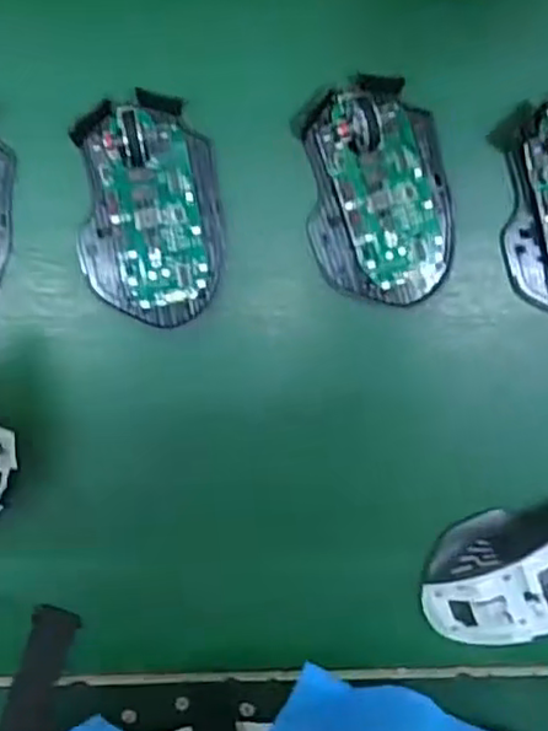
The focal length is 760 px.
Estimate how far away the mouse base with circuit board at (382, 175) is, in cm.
38.6
